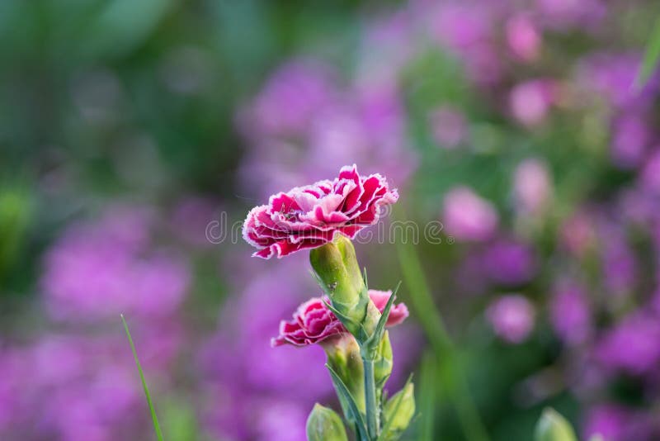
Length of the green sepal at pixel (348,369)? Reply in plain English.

close to 0.9 inches

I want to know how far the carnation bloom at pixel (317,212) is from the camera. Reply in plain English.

It's about 11.8 inches away.

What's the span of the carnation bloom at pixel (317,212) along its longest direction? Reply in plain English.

Around 1.6 inches, longest side.

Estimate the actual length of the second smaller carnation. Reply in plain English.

1.5 inches, roughly.

